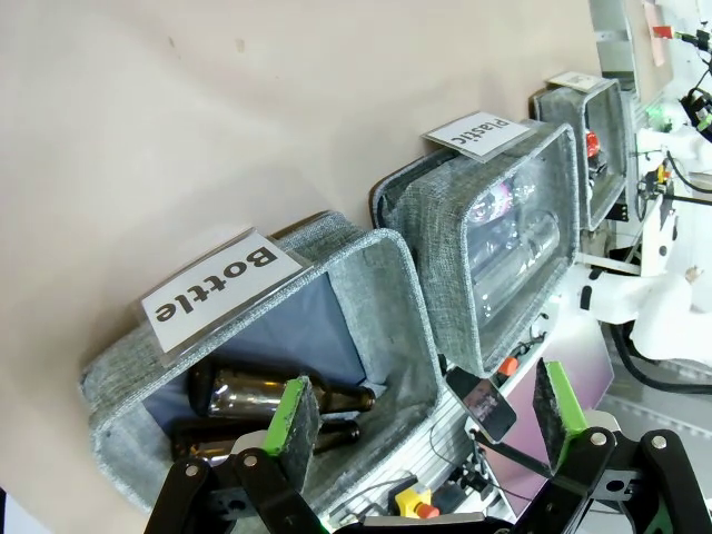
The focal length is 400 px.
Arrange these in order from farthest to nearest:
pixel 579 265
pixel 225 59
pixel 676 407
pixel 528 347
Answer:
pixel 676 407, pixel 528 347, pixel 579 265, pixel 225 59

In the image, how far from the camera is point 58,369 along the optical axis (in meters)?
0.248

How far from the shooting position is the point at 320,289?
37.7 cm

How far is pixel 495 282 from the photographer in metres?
0.530

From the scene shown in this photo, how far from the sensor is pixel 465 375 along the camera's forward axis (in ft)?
2.274

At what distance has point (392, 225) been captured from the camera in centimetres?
39.9

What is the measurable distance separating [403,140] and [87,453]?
1.420 ft

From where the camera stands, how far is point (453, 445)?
849 millimetres

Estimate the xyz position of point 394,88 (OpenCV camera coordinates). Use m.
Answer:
(0.039, -0.191, 0.387)

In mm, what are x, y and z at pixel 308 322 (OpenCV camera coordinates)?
(-45, 46, 379)

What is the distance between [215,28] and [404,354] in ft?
1.194

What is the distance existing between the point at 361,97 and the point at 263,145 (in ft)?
0.373

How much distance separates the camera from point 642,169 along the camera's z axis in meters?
1.473

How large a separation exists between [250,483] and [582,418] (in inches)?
3.47

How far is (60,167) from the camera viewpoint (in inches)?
8.83

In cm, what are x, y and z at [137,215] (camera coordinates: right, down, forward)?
(-16.3, -4.3, 26.9)

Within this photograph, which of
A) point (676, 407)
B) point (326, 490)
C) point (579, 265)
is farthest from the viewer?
point (676, 407)

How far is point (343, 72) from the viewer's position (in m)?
0.347

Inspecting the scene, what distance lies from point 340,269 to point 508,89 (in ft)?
1.220

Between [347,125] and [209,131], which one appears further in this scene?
[347,125]

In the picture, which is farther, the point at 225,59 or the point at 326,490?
the point at 326,490

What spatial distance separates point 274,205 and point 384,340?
0.620 feet

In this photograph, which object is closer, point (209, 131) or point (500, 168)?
point (209, 131)
